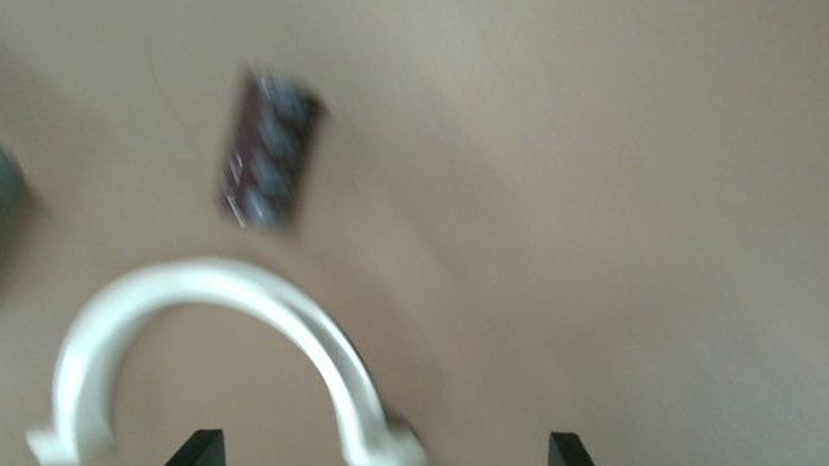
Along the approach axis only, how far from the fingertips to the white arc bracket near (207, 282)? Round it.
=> 10 centimetres
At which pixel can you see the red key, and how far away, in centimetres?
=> not visible
